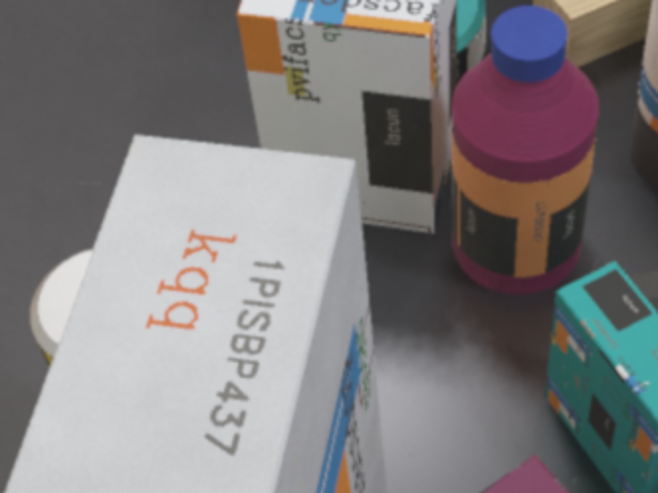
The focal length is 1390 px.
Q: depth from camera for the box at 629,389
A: 52.5cm
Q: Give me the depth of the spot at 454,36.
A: 64.4cm
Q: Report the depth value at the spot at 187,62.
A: 75.5cm
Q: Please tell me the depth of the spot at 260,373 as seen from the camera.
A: 30.3cm
